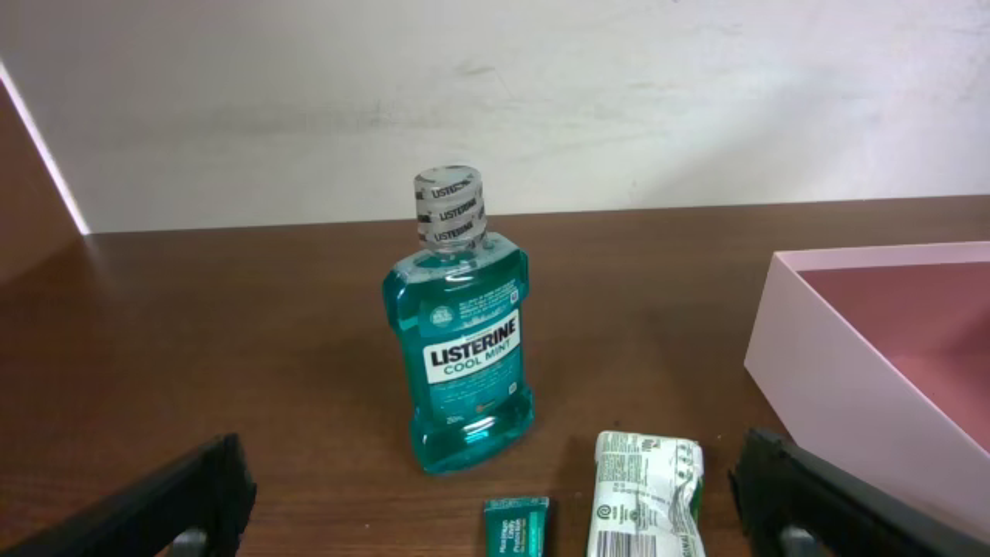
How far would the fingers have to move in a straight line to touch the mouthwash bottle? Round it.
~15 cm.
